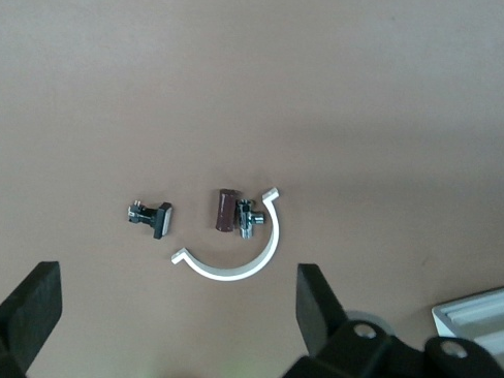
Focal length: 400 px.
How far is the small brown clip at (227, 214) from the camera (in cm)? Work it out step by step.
Physical span ~ 6.6 cm
Edges: (226, 232), (230, 189)
Span in pixels = sqrt((230 - 226)**2 + (232 - 189)**2) = 43 px
Depth = focal length * physical span / span in pixels = 400 * 6.6 / 43 = 61.4 cm
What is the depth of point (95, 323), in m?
0.670
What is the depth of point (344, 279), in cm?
64.4
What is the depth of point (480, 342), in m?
0.555
